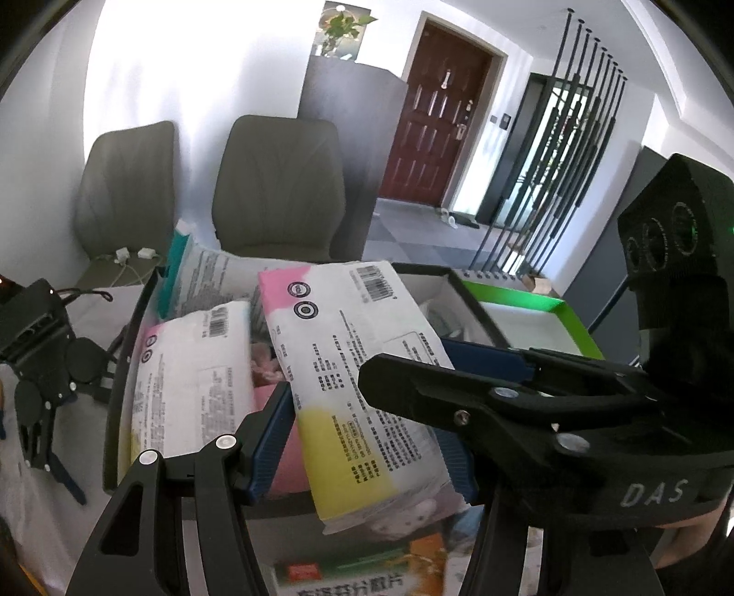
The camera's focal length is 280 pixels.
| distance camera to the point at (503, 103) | 2.065 m |
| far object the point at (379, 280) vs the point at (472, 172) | the point at (472, 172) |
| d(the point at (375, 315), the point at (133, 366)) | 0.174 m |
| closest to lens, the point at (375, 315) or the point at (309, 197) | the point at (375, 315) |
